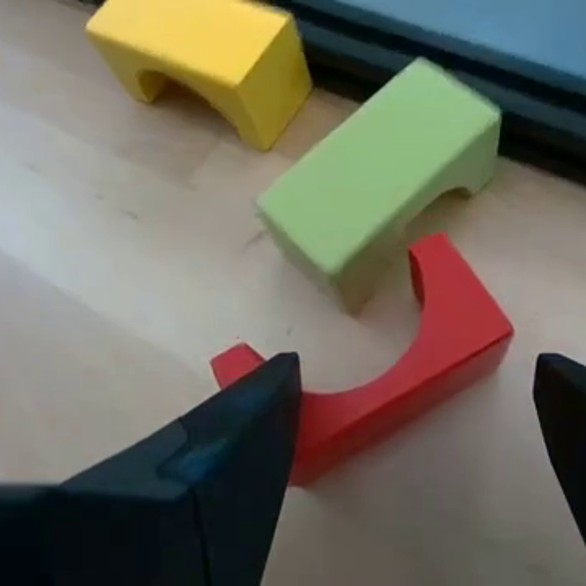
I'm trying to aim at the green arch seen at (378, 171) — tell me the sideways and up/down shift. No need to be exact. Approximately 1cm to the left and 4cm up.
Before approaching the yellow arch seen at (201, 59), how far must I move horizontally and vertically to be lined up? No need to be exact. Correction is 6cm to the left and 6cm up.
How much distance separates the camera from the green arch seen at (378, 171)? No need to be exact. Somewhere near 13cm.
How far should the end effector advance along its axis to be level with the yellow arch seen at (201, 59)? No need to be exact. Roughly 7cm ahead of the tips.
